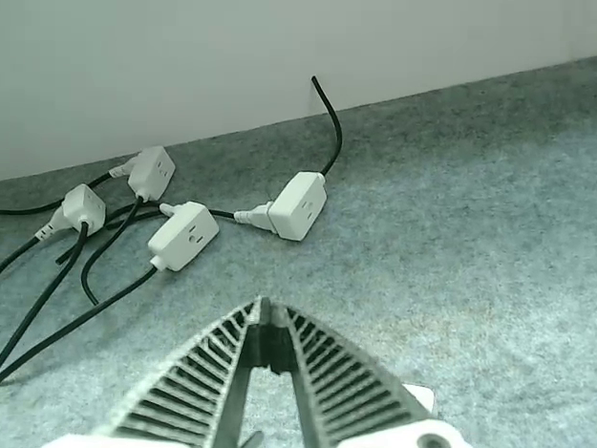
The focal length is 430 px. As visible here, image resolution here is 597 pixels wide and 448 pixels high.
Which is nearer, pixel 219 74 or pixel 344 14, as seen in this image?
pixel 344 14

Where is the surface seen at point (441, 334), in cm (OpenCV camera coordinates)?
(8.8, 6.8, 26.4)

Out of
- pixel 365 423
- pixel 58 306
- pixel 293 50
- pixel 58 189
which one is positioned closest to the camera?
pixel 365 423

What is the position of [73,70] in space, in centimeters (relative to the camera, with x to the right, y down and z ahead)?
(-23.1, -15.7, 44.9)

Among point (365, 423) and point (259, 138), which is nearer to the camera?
point (365, 423)

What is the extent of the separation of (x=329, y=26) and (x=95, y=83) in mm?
252

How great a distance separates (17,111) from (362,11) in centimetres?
39.1

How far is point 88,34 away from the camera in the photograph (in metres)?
0.420

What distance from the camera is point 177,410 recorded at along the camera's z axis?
84 millimetres

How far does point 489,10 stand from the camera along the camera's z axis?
0.377 meters

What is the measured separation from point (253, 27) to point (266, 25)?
0.042 ft

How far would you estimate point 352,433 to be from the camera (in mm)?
81

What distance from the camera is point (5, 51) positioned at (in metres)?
0.436

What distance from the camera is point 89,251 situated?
0.395 metres

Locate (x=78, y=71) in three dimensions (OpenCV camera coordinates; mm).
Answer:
(-225, -157, 450)

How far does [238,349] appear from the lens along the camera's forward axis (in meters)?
0.103

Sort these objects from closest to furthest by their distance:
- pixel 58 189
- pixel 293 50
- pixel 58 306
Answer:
pixel 58 306, pixel 293 50, pixel 58 189

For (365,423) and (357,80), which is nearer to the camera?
(365,423)

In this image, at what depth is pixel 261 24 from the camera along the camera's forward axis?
1.322 ft

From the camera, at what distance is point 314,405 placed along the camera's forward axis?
0.088m

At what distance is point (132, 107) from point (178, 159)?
0.280 ft

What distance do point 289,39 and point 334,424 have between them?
39.2 cm
